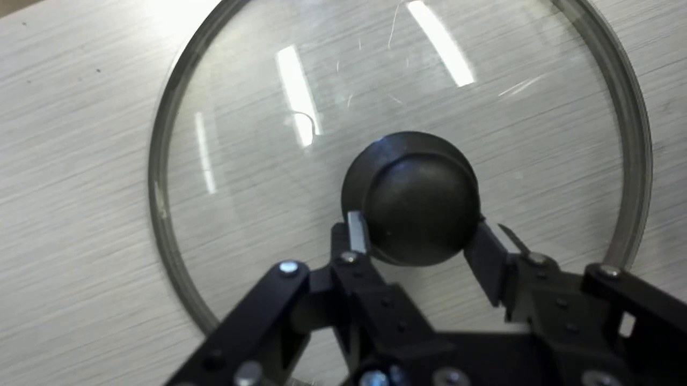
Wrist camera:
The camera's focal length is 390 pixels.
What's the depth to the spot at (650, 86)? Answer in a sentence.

The estimated depth of the spot at (650, 86) from the camera is 19.9 cm.

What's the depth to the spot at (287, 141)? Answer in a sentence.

The estimated depth of the spot at (287, 141) from the camera is 19.7 cm.

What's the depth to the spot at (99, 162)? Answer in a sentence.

The estimated depth of the spot at (99, 162) from the camera is 19.5 cm.

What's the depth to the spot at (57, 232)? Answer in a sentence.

The estimated depth of the spot at (57, 232) from the camera is 20.0 cm.

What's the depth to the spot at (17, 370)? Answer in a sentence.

The estimated depth of the spot at (17, 370) from the camera is 21.0 cm.

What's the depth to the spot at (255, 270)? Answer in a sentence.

The estimated depth of the spot at (255, 270) from the camera is 20.7 cm.

